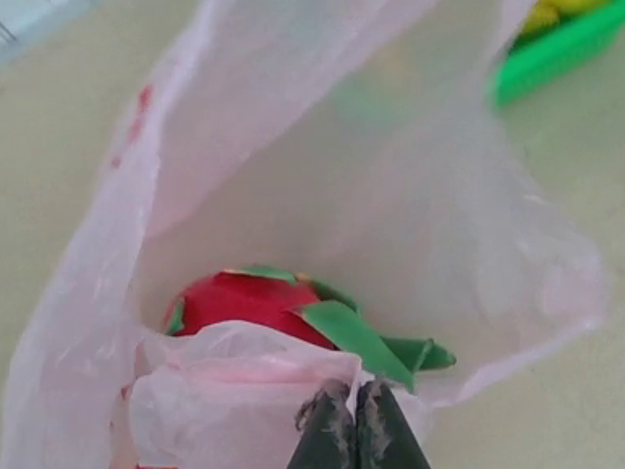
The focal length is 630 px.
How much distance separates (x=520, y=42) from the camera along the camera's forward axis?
470 millimetres

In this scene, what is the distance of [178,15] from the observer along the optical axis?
0.588 m

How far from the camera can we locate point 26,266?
52.2cm

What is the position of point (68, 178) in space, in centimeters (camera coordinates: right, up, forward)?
(-20.7, 4.8, 54.6)

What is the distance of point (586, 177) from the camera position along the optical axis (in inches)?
16.89

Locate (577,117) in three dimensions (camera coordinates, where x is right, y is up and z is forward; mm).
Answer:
(194, 86, 447)

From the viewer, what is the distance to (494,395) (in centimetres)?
39.3

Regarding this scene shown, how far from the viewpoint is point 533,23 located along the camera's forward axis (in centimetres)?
45.8

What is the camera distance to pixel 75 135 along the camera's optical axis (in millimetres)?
563

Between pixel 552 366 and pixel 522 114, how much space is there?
0.186m

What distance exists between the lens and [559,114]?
45.2 centimetres

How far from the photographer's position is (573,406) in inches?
14.94

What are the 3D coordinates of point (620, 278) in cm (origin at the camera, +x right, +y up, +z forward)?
(19.9, -2.9, 39.8)
